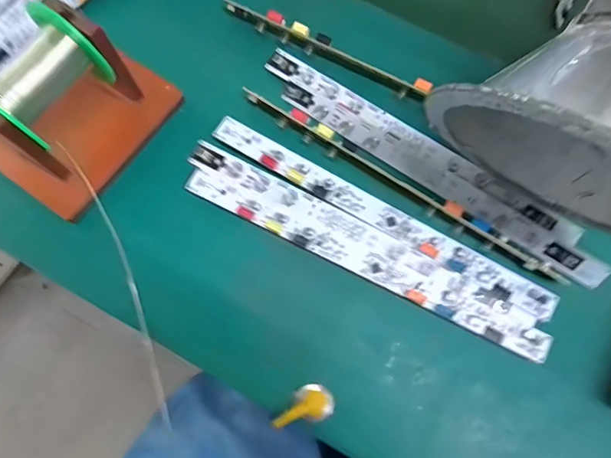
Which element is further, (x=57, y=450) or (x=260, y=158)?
(x=57, y=450)

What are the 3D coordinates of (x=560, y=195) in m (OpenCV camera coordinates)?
(0.187, -0.025, 0.319)

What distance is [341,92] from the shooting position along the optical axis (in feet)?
1.219

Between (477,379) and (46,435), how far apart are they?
1.018 m

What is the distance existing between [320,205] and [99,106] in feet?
0.626

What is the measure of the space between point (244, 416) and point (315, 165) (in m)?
0.245

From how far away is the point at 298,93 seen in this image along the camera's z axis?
14.72 inches

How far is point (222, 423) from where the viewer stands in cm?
41.6

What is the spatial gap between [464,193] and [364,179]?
0.261 ft

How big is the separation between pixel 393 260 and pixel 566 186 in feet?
0.445

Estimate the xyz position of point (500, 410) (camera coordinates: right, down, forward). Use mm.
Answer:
(139, 128, 309)

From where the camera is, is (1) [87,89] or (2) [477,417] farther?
(1) [87,89]

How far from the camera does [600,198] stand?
0.982ft

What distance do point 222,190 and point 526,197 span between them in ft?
0.784

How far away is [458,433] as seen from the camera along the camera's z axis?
0.994 feet

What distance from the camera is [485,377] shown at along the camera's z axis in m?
0.315

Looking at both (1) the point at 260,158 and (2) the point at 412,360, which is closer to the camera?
(2) the point at 412,360

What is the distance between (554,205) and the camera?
324 mm

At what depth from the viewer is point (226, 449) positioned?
1.330 feet

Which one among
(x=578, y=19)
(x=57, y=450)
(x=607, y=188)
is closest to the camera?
(x=578, y=19)

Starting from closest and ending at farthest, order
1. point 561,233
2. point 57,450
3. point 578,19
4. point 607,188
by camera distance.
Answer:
point 578,19 → point 607,188 → point 561,233 → point 57,450

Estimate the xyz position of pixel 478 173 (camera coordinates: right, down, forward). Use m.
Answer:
(0.139, -0.045, 0.348)

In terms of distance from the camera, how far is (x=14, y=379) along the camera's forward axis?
1002mm
